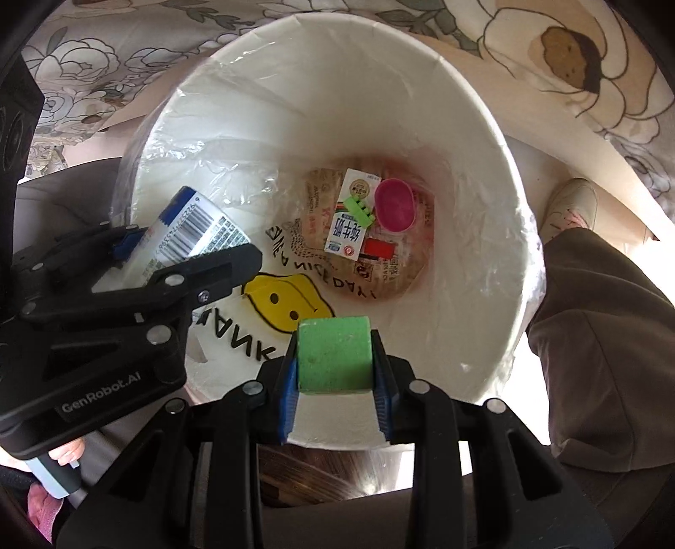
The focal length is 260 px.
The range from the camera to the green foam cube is 9.5 cm.
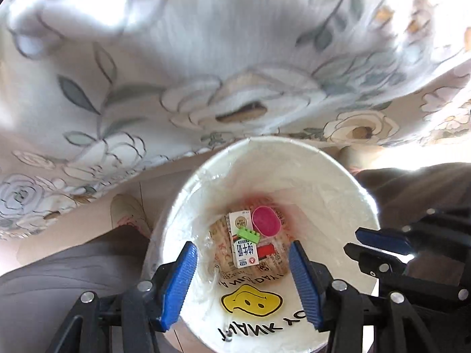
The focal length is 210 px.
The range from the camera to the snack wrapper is 42.1 cm.
